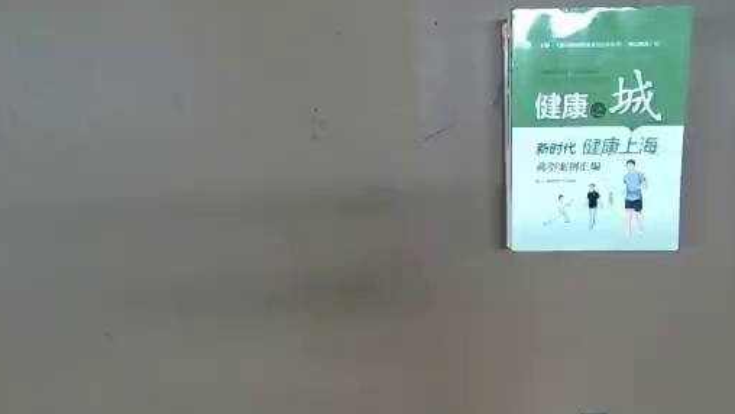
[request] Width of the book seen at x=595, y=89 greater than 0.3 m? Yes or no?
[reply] no
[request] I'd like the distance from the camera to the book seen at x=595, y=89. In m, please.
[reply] 0.551
